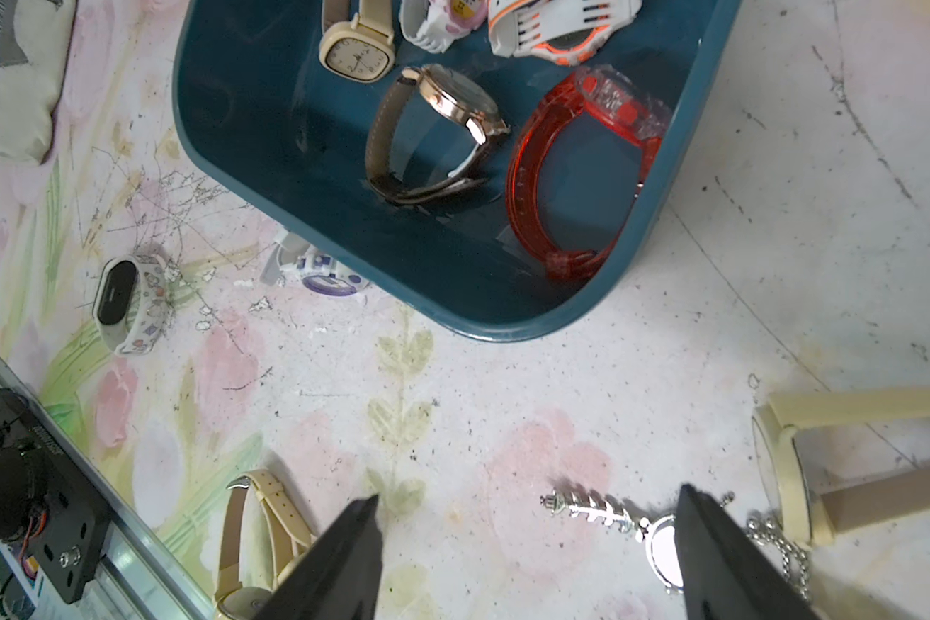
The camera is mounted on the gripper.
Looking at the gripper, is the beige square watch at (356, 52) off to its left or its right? Confirmed: left.
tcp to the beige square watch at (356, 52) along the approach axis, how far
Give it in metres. 0.188 m more.
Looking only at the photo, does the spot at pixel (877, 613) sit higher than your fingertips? No.
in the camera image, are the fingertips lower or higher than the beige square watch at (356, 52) The fingertips are lower in the camera image.
